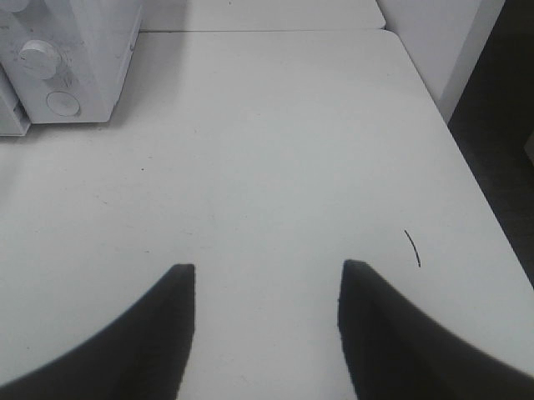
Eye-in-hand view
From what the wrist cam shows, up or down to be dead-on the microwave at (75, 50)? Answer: up
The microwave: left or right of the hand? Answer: left
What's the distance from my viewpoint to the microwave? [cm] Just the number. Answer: 42.8
